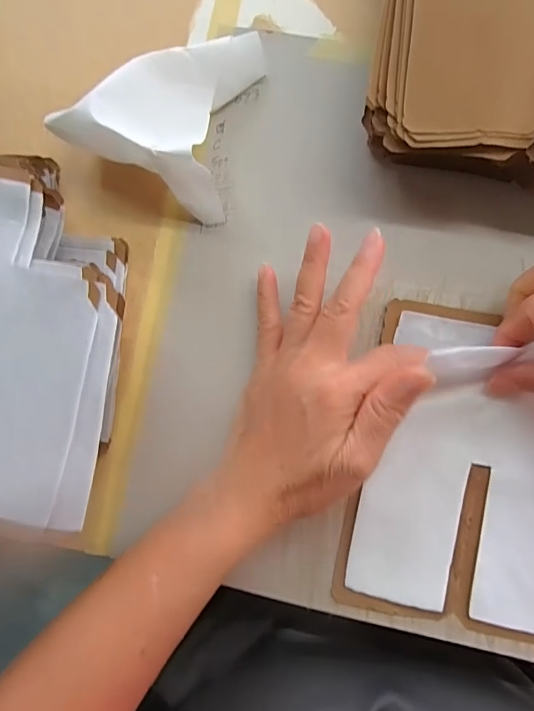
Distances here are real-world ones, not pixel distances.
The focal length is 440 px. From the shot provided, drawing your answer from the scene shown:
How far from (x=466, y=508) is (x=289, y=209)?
22.3 cm

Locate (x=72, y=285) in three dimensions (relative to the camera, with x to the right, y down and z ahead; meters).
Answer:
(-0.106, -0.038, 0.239)

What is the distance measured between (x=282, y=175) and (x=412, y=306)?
123 millimetres

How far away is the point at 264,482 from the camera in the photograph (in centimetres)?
23.6

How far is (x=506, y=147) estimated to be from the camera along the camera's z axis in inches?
9.44

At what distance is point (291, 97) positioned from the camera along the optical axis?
29.7 cm

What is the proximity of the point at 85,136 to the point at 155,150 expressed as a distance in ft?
0.159

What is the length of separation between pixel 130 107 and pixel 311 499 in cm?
25.1

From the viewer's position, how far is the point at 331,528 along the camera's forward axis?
280mm

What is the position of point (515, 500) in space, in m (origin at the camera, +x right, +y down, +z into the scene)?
(0.154, 0.090, 0.272)

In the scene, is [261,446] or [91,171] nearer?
[261,446]

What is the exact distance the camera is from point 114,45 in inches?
12.52

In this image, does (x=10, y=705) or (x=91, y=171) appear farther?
(x=91, y=171)

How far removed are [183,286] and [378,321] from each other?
0.131 m

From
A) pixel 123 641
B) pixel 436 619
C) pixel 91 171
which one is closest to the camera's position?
pixel 123 641

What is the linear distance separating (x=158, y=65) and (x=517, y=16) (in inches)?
7.94

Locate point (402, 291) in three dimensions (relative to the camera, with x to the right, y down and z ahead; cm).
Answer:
(8.8, -4.1, 28.5)

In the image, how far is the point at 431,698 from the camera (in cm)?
27.7

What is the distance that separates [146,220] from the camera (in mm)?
300

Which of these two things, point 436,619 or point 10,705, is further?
point 436,619

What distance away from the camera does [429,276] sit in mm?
283

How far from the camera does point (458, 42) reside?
0.770ft

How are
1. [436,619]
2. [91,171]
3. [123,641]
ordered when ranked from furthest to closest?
[91,171]
[436,619]
[123,641]
